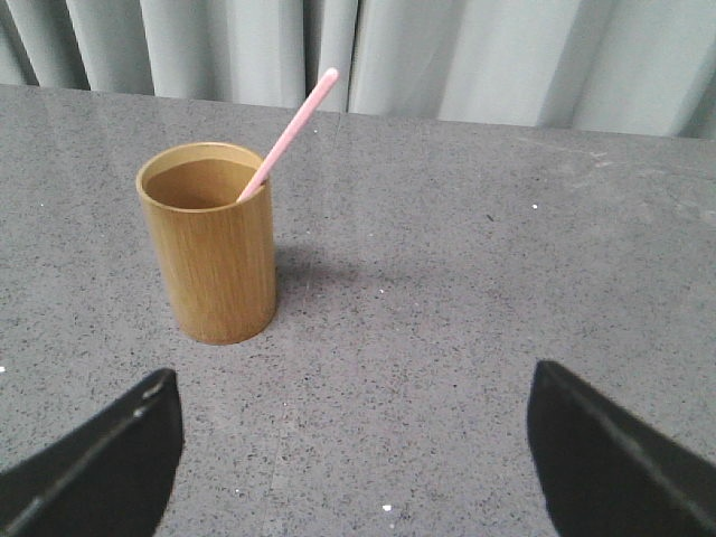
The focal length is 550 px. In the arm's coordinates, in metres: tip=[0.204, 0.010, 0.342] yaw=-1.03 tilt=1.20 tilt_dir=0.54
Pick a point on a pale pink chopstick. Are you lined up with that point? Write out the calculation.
Pale pink chopstick: pixel (290, 131)
Spot straight below the gripper: below the image
Gap right in the image ≈ -0.040 m
Gap up in the image ≈ 0.219 m
Image right, in the arm's axes = (cos(yaw), sin(yaw)) = (cos(-1.03), sin(-1.03)) = (0.515, -0.857)
Image up, in the arm's axes = (-sin(yaw), cos(yaw)) = (0.857, 0.515)
Move = gap right × image right + gap up × image up = -0.040 × (0.515, -0.857) + 0.219 × (0.857, 0.515) = (0.167, 0.147) m
Goal = tip + move = (0.204, 0.010) + (0.167, 0.147) = (0.371, 0.157) m
Length of the move = √(0.167² + 0.147²) = 0.222 m
Lined up (within 0.02 m)? 0.222 ≥ 0.02, so no
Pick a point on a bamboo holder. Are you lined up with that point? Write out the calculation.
Bamboo holder: pixel (209, 244)
Spot straight below the gripper: below the image
Gap right in the image ≈ -0.094 m
Gap up in the image ≈ 0.194 m
Image right, in the arm's axes = (cos(yaw), sin(yaw)) = (cos(-1.03), sin(-1.03)) = (0.515, -0.857)
Image up, in the arm's axes = (-sin(yaw), cos(yaw)) = (0.857, 0.515)
Move = gap right × image right + gap up × image up = -0.094 × (0.515, -0.857) + 0.194 × (0.857, 0.515) = (0.118, 0.180) m
Goal = tip + move = (0.204, 0.010) + (0.118, 0.180) = (0.322, 0.190) m
Length of the move = √(0.118² + 0.180²) = 0.215 m
Lined up (within 0.02 m)? 0.215 ≥ 0.02, so no
